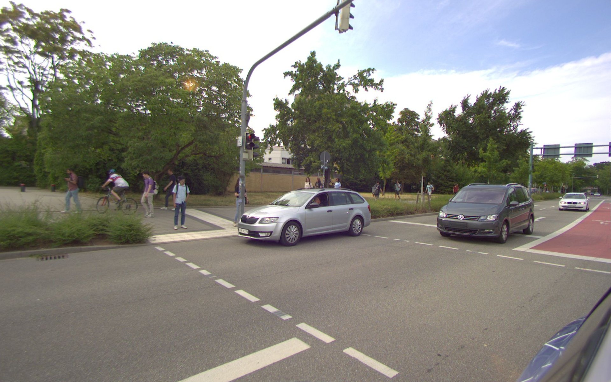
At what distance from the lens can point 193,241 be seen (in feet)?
27.5

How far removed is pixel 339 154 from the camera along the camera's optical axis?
24.1 meters

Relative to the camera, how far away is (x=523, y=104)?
5465cm

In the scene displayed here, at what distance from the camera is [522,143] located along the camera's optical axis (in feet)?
174

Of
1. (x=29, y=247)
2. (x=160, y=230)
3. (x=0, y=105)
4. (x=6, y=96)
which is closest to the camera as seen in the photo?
(x=29, y=247)

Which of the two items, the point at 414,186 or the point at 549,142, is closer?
the point at 549,142

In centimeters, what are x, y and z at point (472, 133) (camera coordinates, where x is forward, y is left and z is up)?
(5549, -3005, 903)

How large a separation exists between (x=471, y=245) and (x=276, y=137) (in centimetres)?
2477

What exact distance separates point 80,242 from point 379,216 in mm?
11498

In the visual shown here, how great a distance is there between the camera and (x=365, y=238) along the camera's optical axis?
9378 mm

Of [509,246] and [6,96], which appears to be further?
[6,96]

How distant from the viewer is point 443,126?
5947 centimetres

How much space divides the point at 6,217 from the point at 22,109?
1317 inches

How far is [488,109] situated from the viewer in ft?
173

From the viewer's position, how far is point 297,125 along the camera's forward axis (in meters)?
25.8

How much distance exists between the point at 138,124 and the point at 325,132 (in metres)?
15.8

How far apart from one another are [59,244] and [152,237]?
6.63 ft

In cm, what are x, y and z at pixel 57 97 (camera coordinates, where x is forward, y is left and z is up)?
(1279, 987, 349)

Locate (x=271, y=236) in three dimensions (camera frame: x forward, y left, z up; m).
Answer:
(7.96, 0.74, -1.19)

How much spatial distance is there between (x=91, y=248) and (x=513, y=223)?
11328 mm

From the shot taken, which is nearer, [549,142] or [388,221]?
[388,221]

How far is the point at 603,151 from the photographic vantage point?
39137mm

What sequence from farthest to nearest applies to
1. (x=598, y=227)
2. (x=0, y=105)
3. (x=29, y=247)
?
(x=0, y=105) → (x=598, y=227) → (x=29, y=247)
